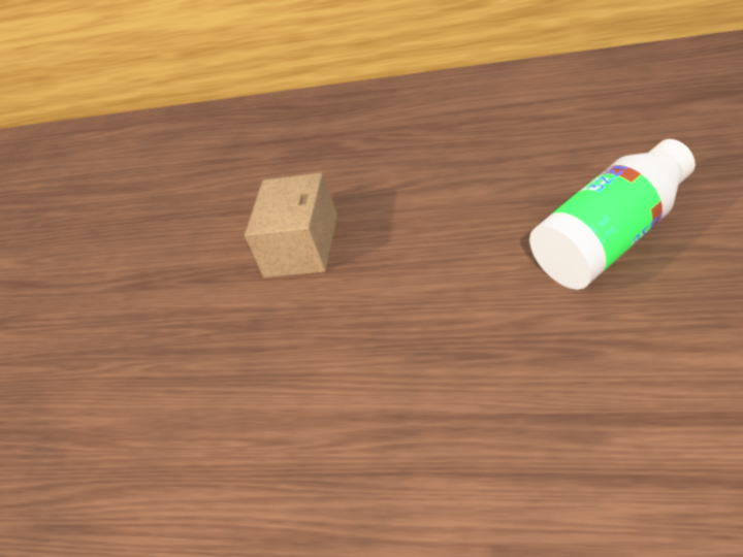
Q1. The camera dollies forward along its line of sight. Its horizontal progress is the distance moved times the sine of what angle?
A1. 48°.

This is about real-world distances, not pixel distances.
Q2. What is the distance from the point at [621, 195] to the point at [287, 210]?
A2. 0.234 m.

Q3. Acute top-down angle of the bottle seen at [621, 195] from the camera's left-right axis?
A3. 40°.

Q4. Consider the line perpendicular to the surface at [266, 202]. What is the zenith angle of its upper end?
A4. 0°.

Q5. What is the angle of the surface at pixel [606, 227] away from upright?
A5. 43°.

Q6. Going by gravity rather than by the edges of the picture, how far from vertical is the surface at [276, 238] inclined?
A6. 0°.

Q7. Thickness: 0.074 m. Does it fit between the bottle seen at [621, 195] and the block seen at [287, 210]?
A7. Yes.

